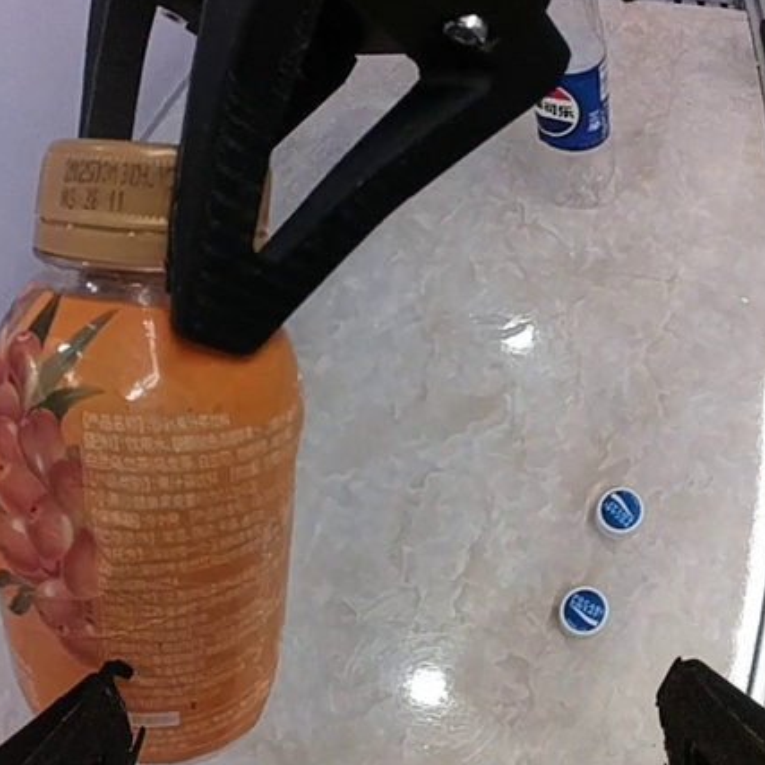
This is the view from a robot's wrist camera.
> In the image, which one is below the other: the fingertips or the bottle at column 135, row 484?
the fingertips
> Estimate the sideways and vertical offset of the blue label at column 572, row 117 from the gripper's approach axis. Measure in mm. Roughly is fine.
right 132; up 87
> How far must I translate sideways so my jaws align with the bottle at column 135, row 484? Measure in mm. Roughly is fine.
left 36
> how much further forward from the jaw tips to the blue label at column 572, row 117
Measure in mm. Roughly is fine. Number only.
383
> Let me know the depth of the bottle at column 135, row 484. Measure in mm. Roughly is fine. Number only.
84
